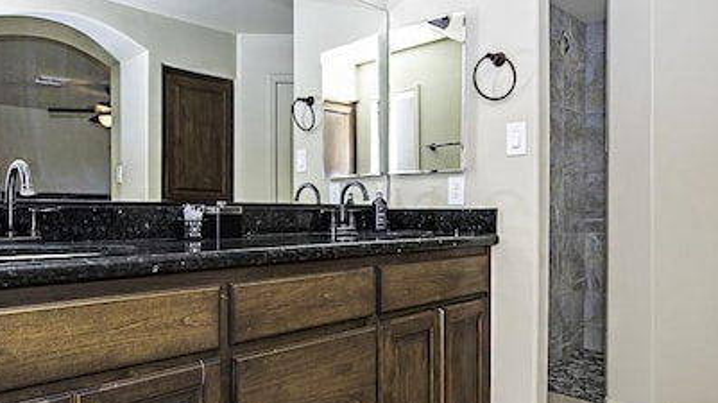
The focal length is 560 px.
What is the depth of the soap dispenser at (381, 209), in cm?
256.6
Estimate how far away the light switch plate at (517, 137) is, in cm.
219.1
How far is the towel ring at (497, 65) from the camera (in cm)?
221.1
